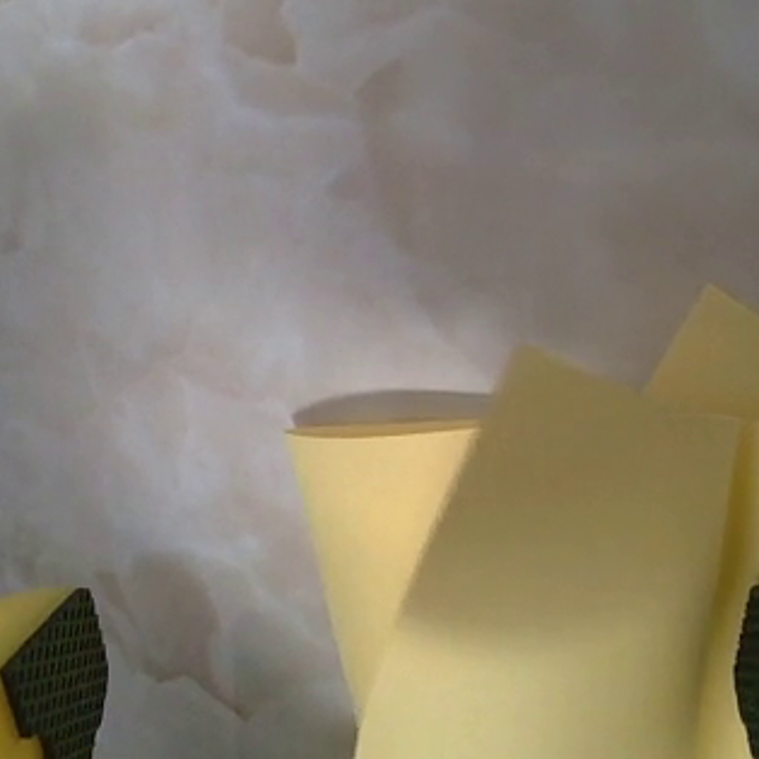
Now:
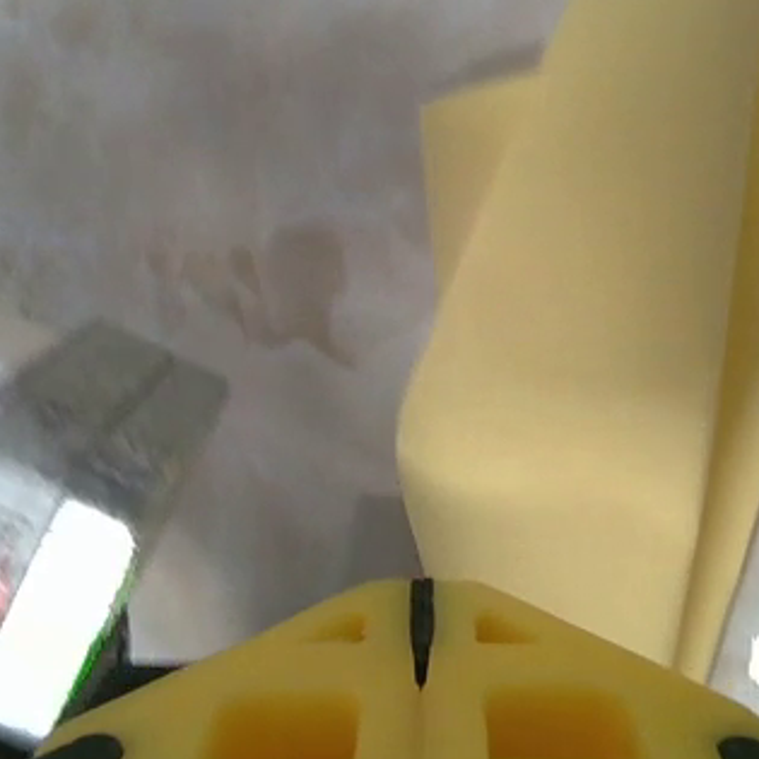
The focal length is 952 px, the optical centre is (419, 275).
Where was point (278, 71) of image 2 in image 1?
[100, 384]
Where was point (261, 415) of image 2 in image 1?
[162, 747]
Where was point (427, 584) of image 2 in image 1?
on the gripper
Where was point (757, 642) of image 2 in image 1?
out of view
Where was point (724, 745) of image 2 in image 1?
on the gripper
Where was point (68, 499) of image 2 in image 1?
out of view
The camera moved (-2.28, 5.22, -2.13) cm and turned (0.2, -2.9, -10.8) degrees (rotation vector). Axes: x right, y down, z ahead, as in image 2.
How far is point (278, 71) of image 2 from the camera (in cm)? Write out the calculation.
Match in image 1: (100, 384)
Lens distortion: small
With the camera's turn undone = (100, 384) rotated by (-0.2, 2.9, 10.8) degrees = (138, 329)
Parallax in y = 329 - 71 = 258 px
Pixels from centre = 329 - 275 = 54 px
Depth = (focal length * move down - pixels from centre * move ahead) / parallax = (952 * 5.22 - 54 * (-2.13)) / 258 = (4969.44 - (-115.02)) / 258 = 5084.46 / 258 = 19.7 cm
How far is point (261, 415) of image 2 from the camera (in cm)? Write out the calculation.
Match in image 1: (162, 747)
Lens distortion: small
With the camera's turn undone = (162, 747) rotated by (-0.2, 2.9, 10.8) degrees = (130, 693)
Parallax in y = 693 - 415 = 278 px
Pixels from centre = 693 - 275 = 418 px
Depth = (focal length * move down - pixels from centre * move ahead) / parallax = (952 * 5.22 - 418 * (-2.13)) / 278 = (4969.44 - (-890.34)) / 278 = 5859.78 / 278 = 21.1 cm
